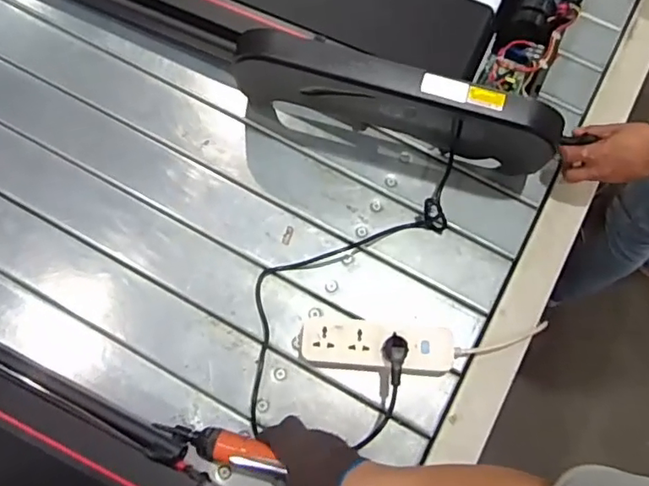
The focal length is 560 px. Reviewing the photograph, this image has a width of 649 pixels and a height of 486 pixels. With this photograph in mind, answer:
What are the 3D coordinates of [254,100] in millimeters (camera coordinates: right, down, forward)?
(-115, -235, 929)

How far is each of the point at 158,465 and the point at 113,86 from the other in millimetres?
643

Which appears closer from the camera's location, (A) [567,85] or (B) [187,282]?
(B) [187,282]

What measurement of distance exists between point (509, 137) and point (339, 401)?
482 mm

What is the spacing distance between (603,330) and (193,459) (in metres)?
1.254

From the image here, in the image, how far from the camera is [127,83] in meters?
0.992

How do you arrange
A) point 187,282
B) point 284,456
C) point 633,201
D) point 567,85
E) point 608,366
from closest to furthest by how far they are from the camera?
point 284,456 → point 187,282 → point 567,85 → point 633,201 → point 608,366

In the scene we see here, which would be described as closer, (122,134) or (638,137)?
(638,137)

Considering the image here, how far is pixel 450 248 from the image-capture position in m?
0.885

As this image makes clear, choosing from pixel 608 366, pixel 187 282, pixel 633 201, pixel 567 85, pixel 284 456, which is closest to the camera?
pixel 284 456

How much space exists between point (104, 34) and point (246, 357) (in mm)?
643

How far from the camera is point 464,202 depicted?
917mm

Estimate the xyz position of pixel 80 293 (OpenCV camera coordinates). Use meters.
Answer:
(-0.373, 0.077, 0.863)

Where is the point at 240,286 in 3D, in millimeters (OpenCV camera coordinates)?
(-128, 66, 857)

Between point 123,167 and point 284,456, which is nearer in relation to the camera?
point 284,456

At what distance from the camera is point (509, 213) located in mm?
909

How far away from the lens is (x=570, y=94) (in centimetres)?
97.7

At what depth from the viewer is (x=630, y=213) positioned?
1.142 meters

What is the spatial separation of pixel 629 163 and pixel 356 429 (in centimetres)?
55.0

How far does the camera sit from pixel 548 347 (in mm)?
1552

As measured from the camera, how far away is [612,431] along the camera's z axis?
59.74 inches

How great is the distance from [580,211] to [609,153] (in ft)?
0.348

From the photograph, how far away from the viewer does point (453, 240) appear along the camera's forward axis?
88.8 centimetres
